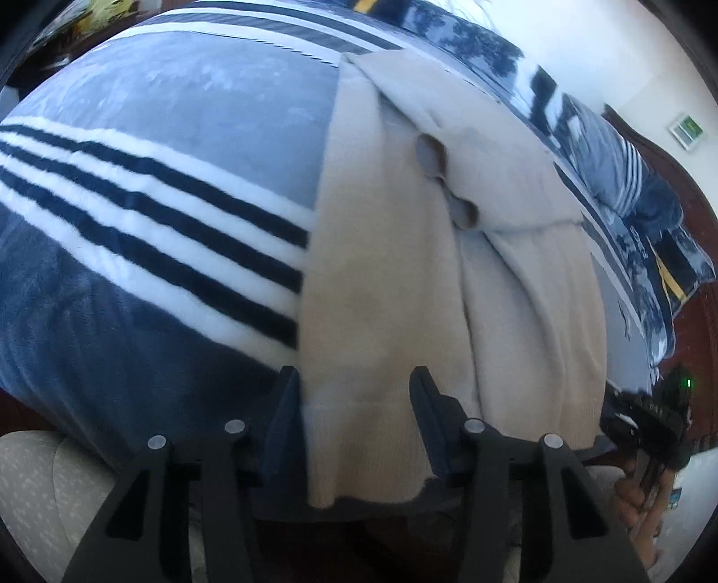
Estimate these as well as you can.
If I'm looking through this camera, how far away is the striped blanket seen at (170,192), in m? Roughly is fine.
Maybe 0.12 m.
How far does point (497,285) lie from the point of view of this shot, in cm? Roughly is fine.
Roughly 18 cm from the viewpoint.
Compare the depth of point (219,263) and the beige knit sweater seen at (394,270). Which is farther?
I'd go with the beige knit sweater seen at (394,270).
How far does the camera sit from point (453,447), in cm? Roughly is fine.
7 cm or so.
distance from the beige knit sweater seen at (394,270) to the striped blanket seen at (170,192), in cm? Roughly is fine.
Best guess: 14 cm.
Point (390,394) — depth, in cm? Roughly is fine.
Estimated at 13 cm.
